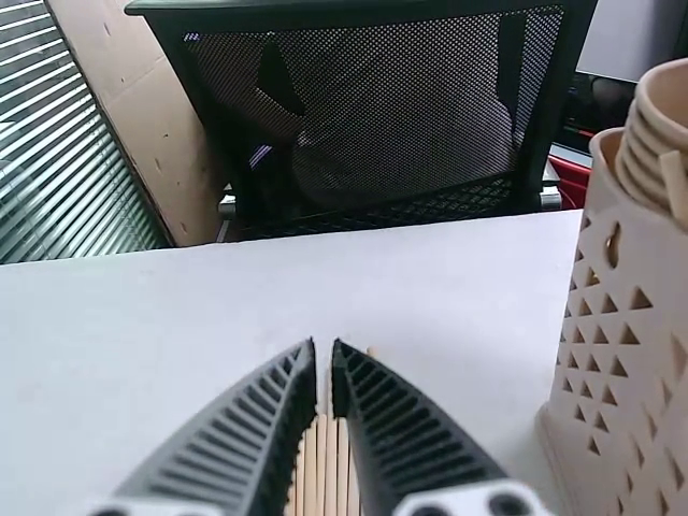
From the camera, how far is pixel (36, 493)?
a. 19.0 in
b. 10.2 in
b
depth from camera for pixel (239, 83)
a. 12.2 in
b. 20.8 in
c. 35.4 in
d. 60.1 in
b
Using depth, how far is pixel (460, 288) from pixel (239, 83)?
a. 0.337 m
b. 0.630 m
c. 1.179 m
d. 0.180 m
a
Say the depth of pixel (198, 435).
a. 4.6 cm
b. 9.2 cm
b
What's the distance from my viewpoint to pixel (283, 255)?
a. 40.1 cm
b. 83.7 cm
a
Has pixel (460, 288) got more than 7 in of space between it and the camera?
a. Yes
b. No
a
